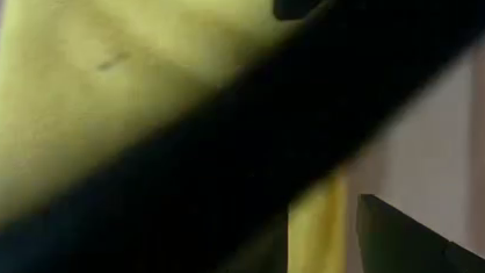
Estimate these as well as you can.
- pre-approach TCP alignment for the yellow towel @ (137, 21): Left 8.3 cm, up 5.1 cm.
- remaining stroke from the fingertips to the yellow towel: 8.5 cm.
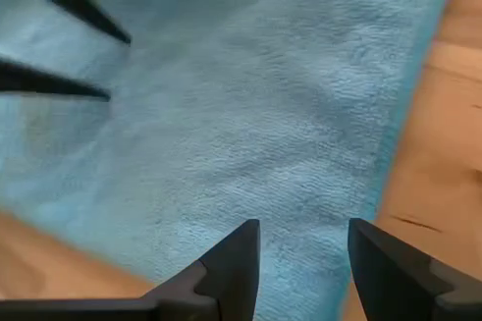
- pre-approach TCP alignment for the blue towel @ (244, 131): Left 2.5 cm, up 2.4 cm.
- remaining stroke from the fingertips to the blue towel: 5.1 cm.
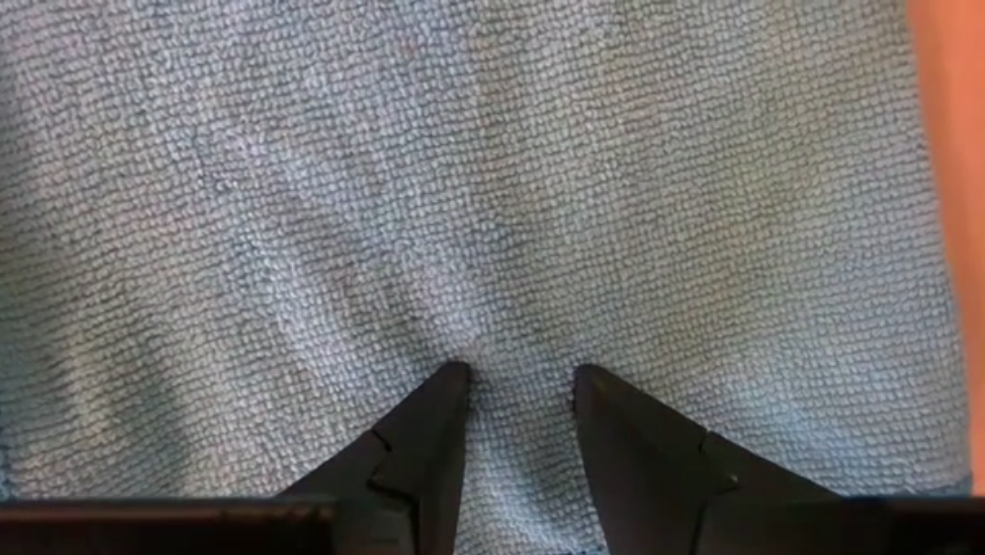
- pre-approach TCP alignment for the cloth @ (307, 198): Left 4.0 cm, up 4.1 cm.
